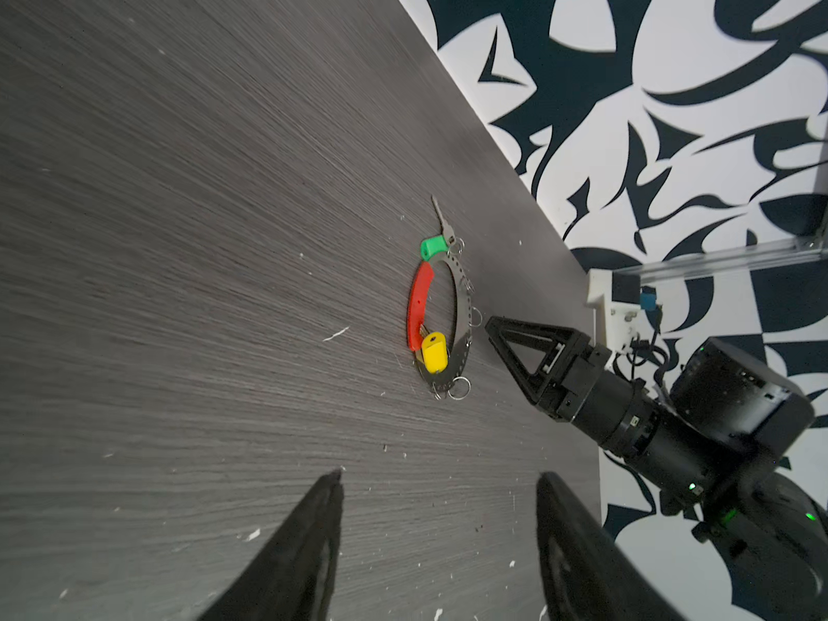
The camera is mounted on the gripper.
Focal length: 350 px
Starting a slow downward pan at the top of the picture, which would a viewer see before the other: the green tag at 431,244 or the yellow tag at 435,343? the green tag
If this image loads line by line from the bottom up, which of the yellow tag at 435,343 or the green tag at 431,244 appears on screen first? the yellow tag
